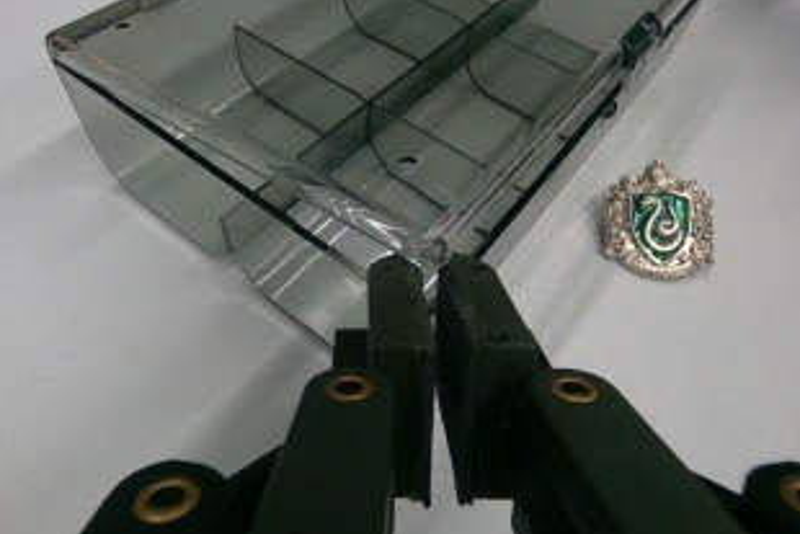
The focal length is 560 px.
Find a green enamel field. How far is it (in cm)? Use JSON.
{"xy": [661, 217], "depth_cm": 17.7}
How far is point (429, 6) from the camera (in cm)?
20.8
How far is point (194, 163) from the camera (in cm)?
13.2
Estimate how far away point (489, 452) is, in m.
0.08
